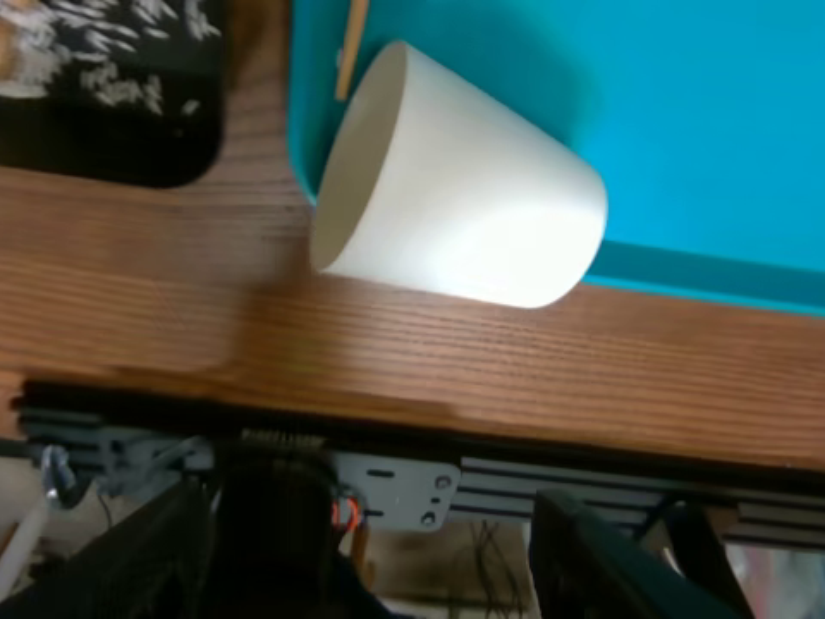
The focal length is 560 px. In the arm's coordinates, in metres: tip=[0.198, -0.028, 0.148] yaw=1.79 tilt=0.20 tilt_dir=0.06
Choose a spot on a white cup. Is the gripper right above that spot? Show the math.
White cup: at (464, 203)
Going straight down, the gripper lands at: (380, 252)
Offset right in the image ~ 0.023 m
Offset up in the image ~ 0.012 m
Image right, in the arm's axes = (cos(yaw), sin(yaw)) = (cos(1.79), sin(1.79)) = (-0.217, 0.976)
Image up, in the arm's axes = (-sin(yaw), cos(yaw)) = (-0.976, -0.217)
Move = offset right * image right + offset up * image up = 0.023 * (-0.217, 0.976) + 0.012 * (-0.976, -0.217) = (-0.017, 0.020) m
Goal = tip + move = (0.198, -0.028) + (-0.017, 0.020) = (0.181, -0.008) m
Distance to move = sqrt((-0.017)**2 + 0.020**2) = 0.026 m
Lined up (within 0.02 m)? 0.026 >= 0.02, so no
